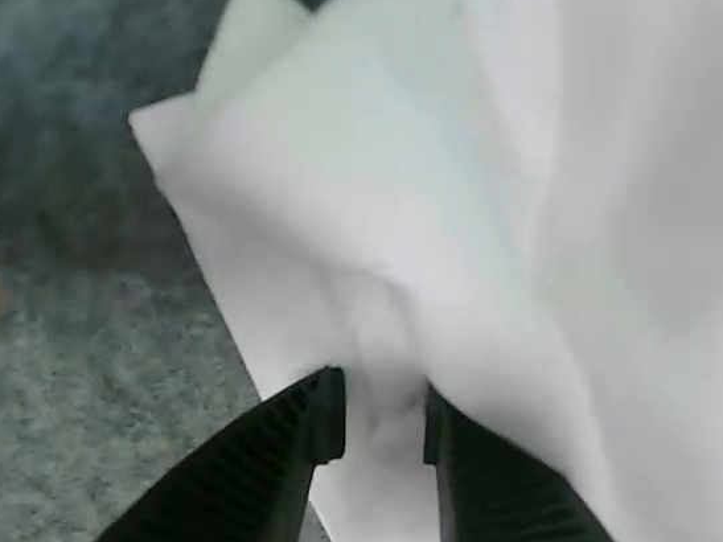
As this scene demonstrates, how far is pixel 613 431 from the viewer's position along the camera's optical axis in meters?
0.126

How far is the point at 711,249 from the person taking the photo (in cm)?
10.5

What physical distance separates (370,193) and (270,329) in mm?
38

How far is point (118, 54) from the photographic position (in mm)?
98

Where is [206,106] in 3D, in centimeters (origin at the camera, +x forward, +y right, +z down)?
(10.0, -2.5, -2.7)

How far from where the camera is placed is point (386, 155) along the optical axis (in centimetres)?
10.2

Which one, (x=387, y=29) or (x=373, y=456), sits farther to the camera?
(x=373, y=456)

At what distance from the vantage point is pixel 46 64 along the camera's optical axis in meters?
0.099

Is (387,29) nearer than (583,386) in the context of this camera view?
Yes

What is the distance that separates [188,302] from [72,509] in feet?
0.246

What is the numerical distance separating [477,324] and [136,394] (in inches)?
2.96

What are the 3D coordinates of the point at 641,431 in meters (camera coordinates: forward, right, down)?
(0.126, 0.061, 0.035)

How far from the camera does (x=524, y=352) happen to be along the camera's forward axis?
118mm

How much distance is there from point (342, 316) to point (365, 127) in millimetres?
38

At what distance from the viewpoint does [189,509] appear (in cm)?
8.8

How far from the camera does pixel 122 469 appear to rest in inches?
5.67

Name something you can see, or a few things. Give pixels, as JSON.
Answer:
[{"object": "white shirt", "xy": [545, 210]}]

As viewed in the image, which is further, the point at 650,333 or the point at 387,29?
the point at 650,333
